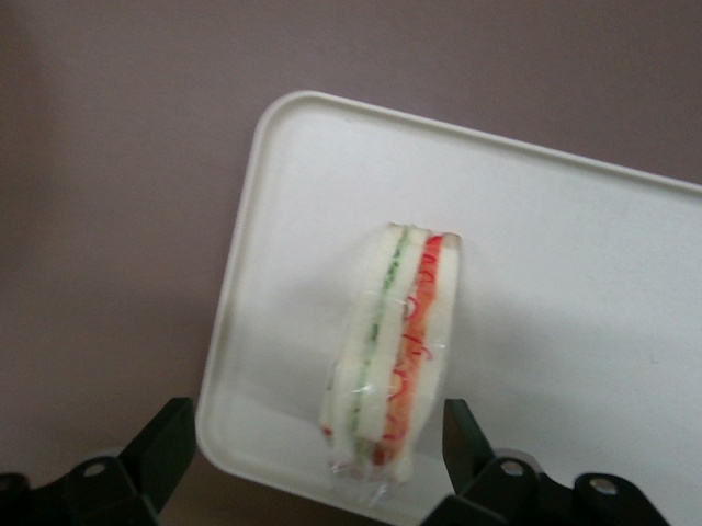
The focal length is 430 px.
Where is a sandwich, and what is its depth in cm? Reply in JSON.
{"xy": [393, 351], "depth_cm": 20.9}
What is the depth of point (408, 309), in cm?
22.3
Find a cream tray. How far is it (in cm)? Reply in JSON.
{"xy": [570, 285], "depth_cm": 26.5}
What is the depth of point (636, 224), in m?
0.257
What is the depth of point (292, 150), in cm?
27.6
